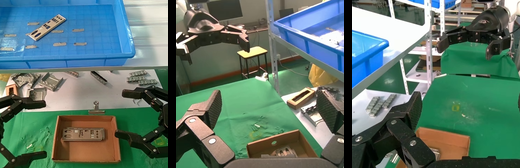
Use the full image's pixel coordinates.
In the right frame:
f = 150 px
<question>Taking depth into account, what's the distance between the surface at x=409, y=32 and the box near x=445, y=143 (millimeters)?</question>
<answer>458 mm</answer>
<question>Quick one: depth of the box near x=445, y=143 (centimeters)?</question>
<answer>51.5 cm</answer>
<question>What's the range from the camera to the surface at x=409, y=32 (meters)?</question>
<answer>0.654 m</answer>
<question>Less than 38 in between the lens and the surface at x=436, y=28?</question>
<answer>no</answer>
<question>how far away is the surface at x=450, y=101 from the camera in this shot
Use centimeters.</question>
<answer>70.4 cm</answer>
